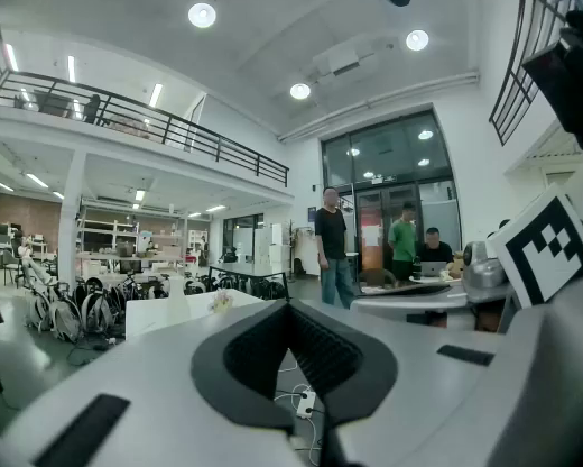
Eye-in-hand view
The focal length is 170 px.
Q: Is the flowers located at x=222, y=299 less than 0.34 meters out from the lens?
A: No
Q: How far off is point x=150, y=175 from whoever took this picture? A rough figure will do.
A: 2.9 meters
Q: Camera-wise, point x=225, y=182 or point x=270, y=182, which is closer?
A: Point x=225, y=182
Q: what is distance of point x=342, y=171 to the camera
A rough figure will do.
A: 4.8 meters
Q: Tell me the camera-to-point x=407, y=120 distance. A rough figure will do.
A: 3.7 meters
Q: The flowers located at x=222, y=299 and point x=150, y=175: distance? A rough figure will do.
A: 3.7 meters
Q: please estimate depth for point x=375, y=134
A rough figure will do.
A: 4.2 meters
